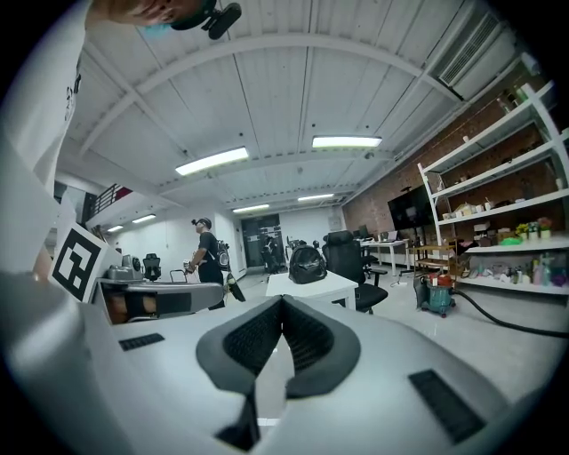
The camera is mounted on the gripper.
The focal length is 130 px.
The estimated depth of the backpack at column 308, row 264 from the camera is 1.07 metres.
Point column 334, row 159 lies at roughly 2.53 metres from the camera.
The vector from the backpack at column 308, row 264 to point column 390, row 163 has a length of 3.61 metres.
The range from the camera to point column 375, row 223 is 3.84 metres.
